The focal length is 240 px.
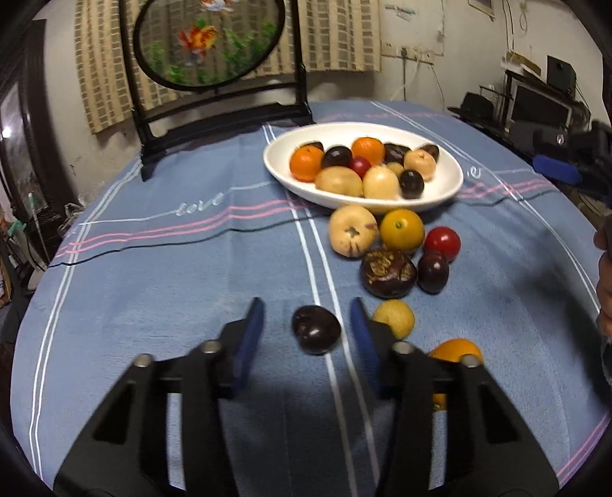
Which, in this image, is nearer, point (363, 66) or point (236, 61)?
point (236, 61)

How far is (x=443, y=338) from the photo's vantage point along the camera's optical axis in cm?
12.8

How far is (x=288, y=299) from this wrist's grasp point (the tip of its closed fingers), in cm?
3.3

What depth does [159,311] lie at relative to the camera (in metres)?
0.150

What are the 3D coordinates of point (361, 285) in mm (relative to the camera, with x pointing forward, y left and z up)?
(171, -42, -32)

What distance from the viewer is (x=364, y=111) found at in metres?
0.493

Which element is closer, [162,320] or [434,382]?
[434,382]

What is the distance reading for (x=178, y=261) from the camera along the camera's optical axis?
0.188 m

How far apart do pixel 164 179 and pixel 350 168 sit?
0.300m

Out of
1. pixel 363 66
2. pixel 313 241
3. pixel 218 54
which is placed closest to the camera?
pixel 313 241

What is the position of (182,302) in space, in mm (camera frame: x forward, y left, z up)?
(157, 94, -46)

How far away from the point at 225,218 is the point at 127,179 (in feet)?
1.029

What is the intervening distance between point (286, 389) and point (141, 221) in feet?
0.850

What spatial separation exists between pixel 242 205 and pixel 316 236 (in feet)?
0.288

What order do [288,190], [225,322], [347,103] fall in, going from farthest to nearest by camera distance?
[347,103] → [288,190] → [225,322]

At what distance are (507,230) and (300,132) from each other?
31.8 cm

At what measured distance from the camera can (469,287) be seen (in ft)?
0.505

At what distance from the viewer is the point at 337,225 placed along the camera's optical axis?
184 millimetres

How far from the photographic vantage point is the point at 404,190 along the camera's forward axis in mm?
227

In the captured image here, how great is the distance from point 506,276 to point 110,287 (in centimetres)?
36.9

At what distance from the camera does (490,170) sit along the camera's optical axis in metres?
0.269

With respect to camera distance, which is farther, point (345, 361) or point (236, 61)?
point (236, 61)

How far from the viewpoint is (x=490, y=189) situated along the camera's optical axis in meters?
0.240

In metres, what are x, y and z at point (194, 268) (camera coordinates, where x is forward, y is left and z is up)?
(0.181, 0.093, -0.023)

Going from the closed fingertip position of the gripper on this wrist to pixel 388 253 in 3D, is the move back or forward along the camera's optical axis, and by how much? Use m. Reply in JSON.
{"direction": "forward", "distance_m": 0.037}

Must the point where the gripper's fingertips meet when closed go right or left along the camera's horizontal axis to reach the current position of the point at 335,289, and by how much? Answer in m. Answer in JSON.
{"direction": "right", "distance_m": 0.022}

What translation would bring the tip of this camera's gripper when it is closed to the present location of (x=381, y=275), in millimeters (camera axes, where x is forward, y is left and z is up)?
(25, -53, 12)
